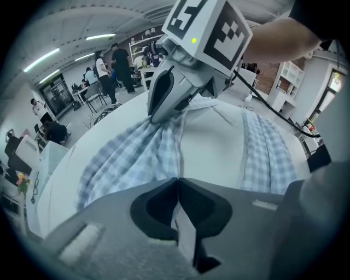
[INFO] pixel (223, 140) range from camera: 155 mm
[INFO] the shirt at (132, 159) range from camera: 129 mm
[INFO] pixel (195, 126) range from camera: 182 mm
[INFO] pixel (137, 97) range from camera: 310 mm
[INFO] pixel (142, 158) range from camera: 130 mm
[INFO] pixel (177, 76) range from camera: 97 mm
